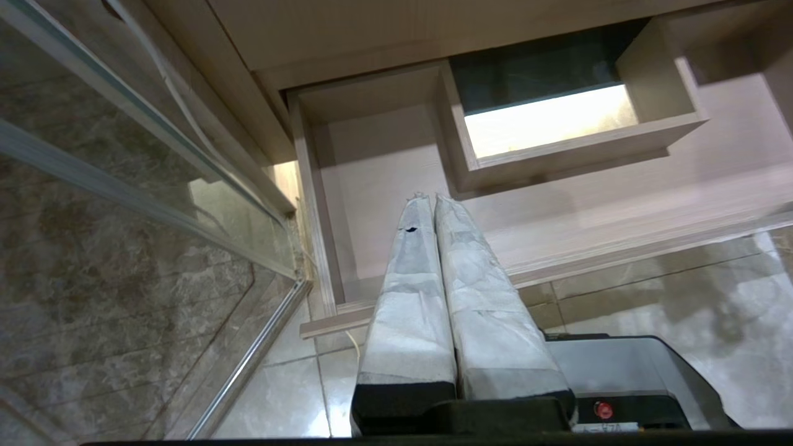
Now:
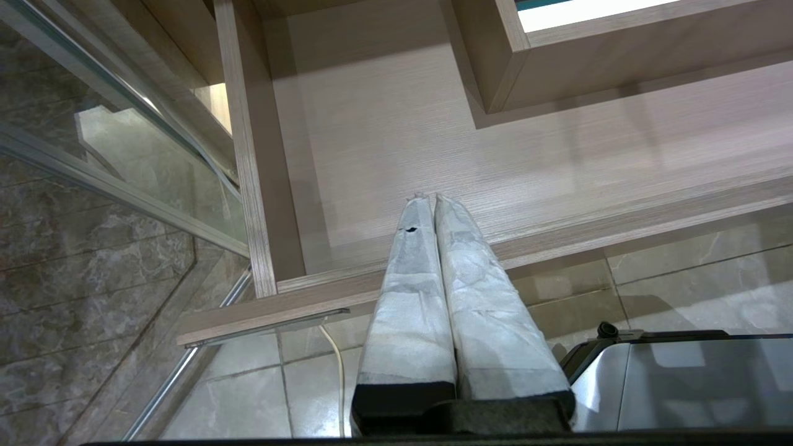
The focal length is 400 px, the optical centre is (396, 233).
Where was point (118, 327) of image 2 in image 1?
[200, 328]
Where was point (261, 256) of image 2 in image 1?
[327, 288]
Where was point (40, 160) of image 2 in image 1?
[220, 244]
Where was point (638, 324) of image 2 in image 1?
[571, 328]
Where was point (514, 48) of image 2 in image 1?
[470, 168]
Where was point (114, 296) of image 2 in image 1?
[196, 306]
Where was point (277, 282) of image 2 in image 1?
[337, 305]
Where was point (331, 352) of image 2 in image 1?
[352, 347]
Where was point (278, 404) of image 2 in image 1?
[315, 383]
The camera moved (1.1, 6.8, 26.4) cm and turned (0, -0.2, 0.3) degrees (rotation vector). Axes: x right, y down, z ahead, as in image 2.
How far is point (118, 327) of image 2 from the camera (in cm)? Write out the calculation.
In image 1: (200, 328)
Lens distortion: small
With the camera's turn undone = (200, 328) rotated by (0, 0.2, -0.3) degrees = (202, 329)
Disparity in x = 202 - 118 = 84 px
Pixels from centre = 202 - 396 = -194 px
Depth = (focal length * move right - pixels from centre * move ahead) / disparity = (400 * 1.1 - (-194) * 26.4) / 84 = (440 - (-5121.6)) / 84 = 5561.6 / 84 = 66.2 cm
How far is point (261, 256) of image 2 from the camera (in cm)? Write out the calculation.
In image 1: (327, 288)
Lens distortion: small
With the camera's turn undone = (327, 288) rotated by (0, 0.2, -0.3) degrees = (329, 288)
Disparity in x = 329 - 261 = 68 px
Pixels from centre = 329 - 396 = -67 px
Depth = (focal length * move right - pixels from centre * move ahead) / disparity = (400 * 1.1 - (-67) * 26.4) / 68 = (440 - (-1768.8)) / 68 = 2208.8 / 68 = 32.5 cm
